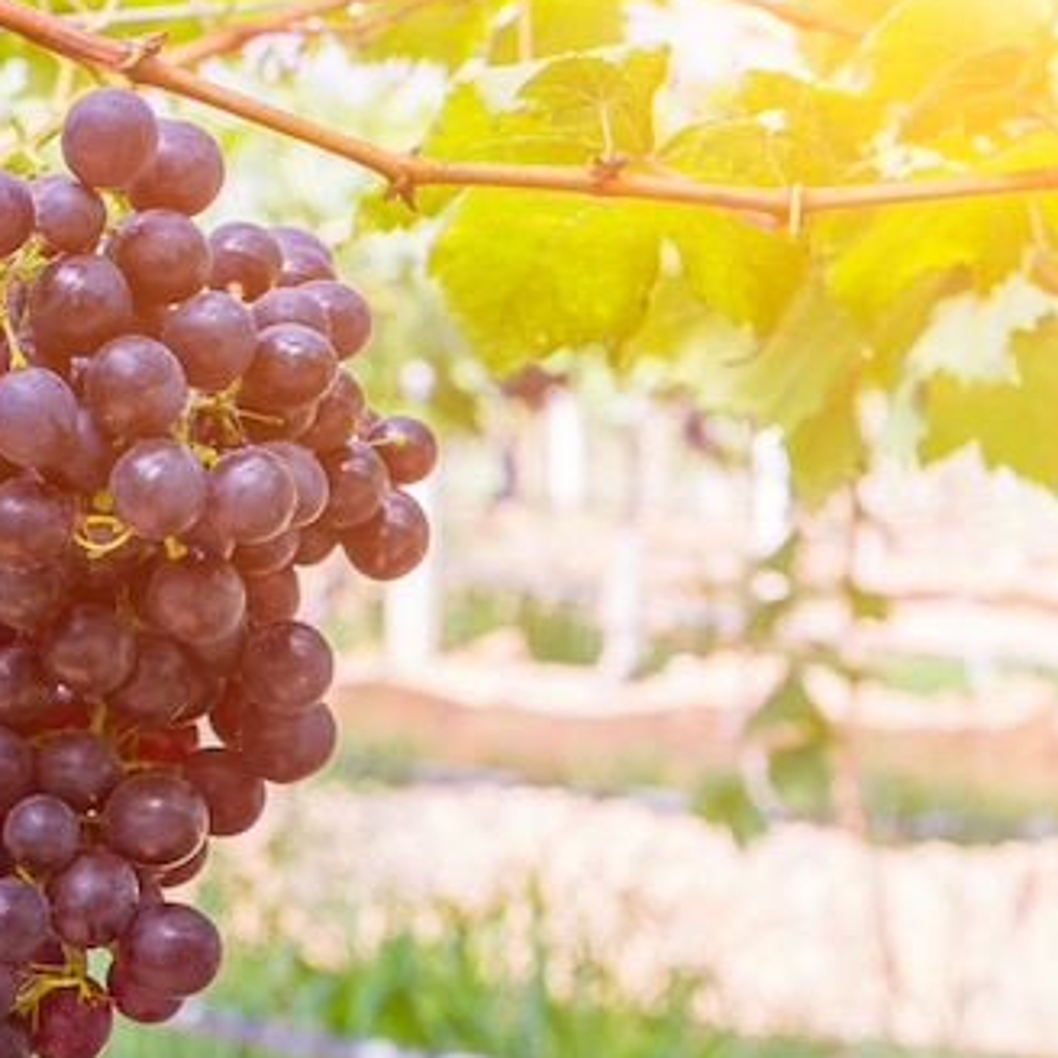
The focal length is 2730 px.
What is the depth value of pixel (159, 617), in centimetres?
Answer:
The camera sees pixel (159, 617) at a depth of 58.8 centimetres.
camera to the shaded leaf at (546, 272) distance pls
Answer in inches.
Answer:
Along the camera's viewing axis, the shaded leaf at (546, 272) is 28.5 inches out.
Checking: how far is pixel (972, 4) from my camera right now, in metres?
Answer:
From where the picture was taken, pixel (972, 4) is about 0.706 metres away.
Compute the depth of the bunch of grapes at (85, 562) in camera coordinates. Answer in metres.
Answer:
The depth of the bunch of grapes at (85, 562) is 0.599 metres.
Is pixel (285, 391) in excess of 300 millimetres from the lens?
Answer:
yes
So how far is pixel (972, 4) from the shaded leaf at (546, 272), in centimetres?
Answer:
The shaded leaf at (546, 272) lies at a distance from pixel (972, 4) of about 13.0 centimetres.
